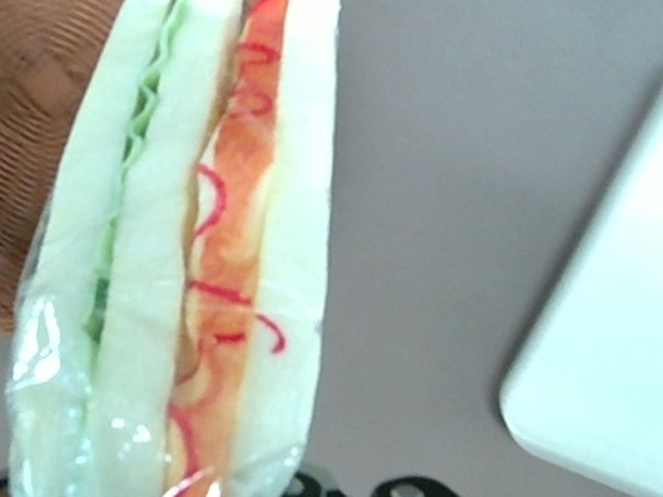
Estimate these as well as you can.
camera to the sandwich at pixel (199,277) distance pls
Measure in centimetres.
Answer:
about 11.6 centimetres
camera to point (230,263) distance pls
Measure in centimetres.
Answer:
about 11.8 centimetres
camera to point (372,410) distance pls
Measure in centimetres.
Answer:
about 48.6 centimetres
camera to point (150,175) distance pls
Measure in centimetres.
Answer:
about 12.6 centimetres
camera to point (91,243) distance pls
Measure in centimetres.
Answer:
about 11.9 centimetres
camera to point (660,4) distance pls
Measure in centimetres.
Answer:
about 40.2 centimetres
